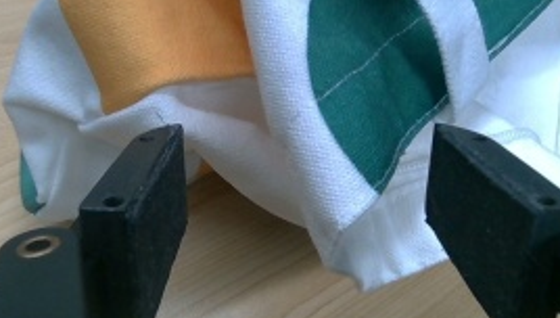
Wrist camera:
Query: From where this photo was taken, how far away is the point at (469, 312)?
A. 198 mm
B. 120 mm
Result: A
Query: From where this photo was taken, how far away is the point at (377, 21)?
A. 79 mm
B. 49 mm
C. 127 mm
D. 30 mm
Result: C
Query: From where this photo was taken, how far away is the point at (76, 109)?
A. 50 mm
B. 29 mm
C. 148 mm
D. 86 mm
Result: C
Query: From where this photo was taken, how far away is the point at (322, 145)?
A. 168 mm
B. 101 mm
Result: B
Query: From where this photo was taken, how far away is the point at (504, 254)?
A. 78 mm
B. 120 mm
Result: A
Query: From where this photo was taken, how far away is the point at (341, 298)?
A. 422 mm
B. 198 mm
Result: B
